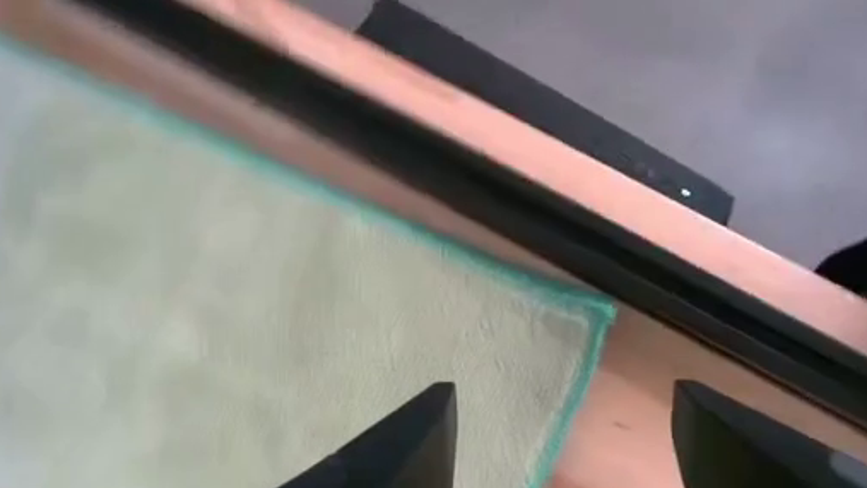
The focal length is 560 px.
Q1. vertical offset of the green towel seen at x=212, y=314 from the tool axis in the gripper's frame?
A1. Down by 0.9 in

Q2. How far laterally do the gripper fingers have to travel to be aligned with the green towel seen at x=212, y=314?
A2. Left by 5.1 in

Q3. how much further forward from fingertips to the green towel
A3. 4.3 in

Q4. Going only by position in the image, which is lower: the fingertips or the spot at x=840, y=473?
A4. The spot at x=840, y=473

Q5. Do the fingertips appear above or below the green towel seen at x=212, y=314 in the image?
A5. Below

